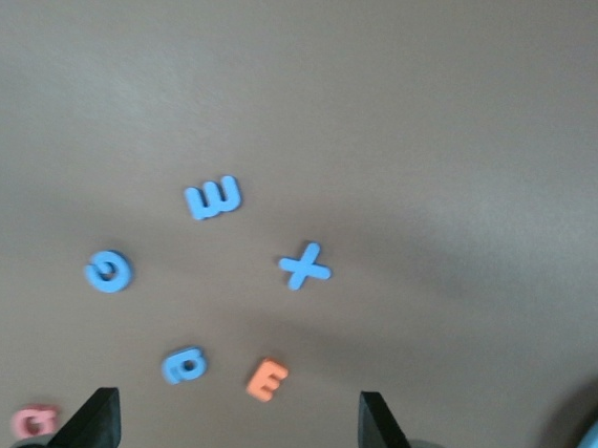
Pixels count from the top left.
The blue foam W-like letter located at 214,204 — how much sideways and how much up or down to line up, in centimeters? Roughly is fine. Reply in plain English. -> Approximately 3 centimeters left and 9 centimeters up.
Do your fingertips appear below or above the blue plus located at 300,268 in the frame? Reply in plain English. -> In the frame, the fingertips are below the blue plus located at 300,268.
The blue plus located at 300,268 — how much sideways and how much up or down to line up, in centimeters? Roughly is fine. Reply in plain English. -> Approximately 4 centimeters right and 4 centimeters up.
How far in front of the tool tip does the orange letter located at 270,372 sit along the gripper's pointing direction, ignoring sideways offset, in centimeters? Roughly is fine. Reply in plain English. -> Estimated 15 centimeters.
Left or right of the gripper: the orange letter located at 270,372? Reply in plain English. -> Going by the photo, right.
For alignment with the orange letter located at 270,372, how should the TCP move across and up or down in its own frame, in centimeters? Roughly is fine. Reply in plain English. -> Move 1 centimeter right and 4 centimeters down.
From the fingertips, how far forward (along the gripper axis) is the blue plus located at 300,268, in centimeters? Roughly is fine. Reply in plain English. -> Something like 14 centimeters.
